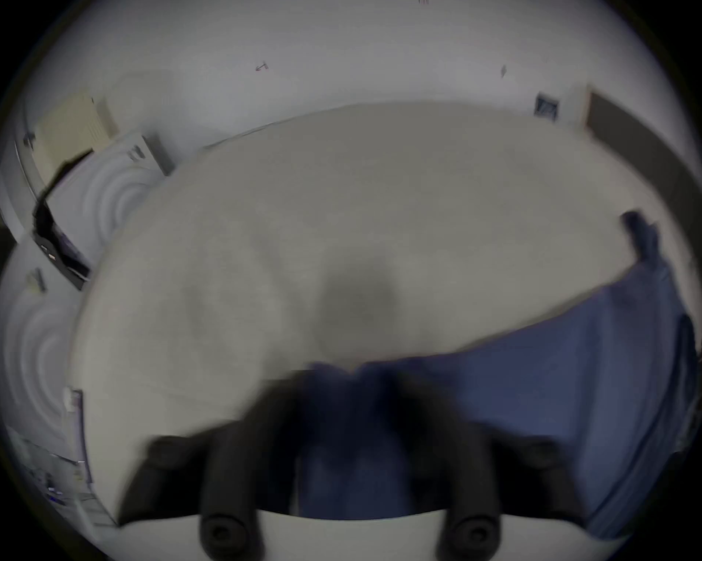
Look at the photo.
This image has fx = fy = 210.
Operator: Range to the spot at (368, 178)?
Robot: 19 cm
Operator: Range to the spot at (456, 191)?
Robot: 17 cm
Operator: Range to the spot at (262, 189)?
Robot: 22 cm
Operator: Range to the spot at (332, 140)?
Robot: 27 cm
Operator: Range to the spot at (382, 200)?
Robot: 17 cm
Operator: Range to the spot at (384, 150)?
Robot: 22 cm
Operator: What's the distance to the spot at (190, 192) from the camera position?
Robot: 29 cm
